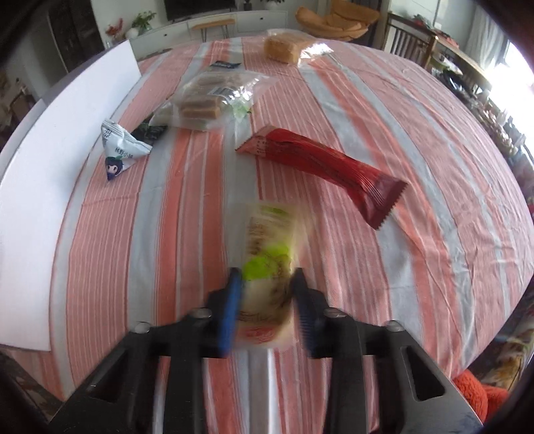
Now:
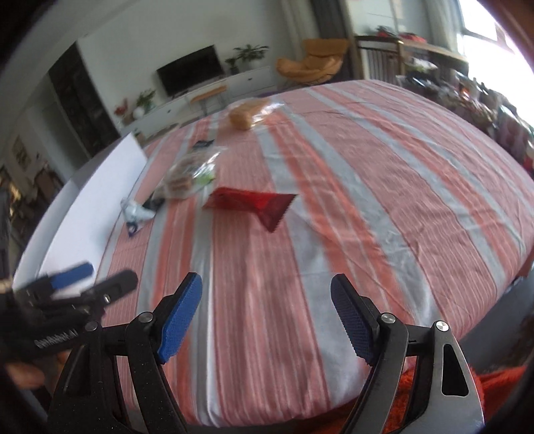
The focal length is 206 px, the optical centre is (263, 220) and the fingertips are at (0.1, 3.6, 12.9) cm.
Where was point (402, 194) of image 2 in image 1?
[464, 208]
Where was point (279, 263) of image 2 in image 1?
[365, 267]
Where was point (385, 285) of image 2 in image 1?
[451, 306]
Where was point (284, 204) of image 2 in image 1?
[393, 192]
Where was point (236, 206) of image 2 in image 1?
[313, 167]
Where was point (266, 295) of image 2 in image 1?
[350, 311]
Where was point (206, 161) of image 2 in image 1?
[243, 85]
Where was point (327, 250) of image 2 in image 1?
[414, 258]
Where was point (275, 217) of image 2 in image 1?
[382, 207]
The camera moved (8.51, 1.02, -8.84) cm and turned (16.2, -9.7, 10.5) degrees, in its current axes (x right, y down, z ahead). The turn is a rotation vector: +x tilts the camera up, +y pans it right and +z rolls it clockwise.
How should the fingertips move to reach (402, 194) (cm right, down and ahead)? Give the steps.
Match in image 1: (464, 208)
Lens distortion: too large to triangulate
Depth ~ 20.4 cm
Right of the camera ~ 16.6 cm
Down from the camera ~ -3.2 cm
From the fingertips = (right, down, depth) - fingertips = (16.6, -3.2, 20.4) - (0.1, 3.6, 12.9) = (16.5, -6.8, 7.5) cm
Between the fingers? no
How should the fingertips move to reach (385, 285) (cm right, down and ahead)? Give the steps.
Match in image 1: (451, 306)
Lens distortion: too large to triangulate
Depth ~ 14.7 cm
Right of the camera ~ 10.4 cm
Down from the camera ~ 5.5 cm
From the fingertips = (right, down, depth) - fingertips = (10.4, 5.5, 14.7) - (0.1, 3.6, 12.9) = (10.3, 1.9, 1.8) cm
Between the fingers? no
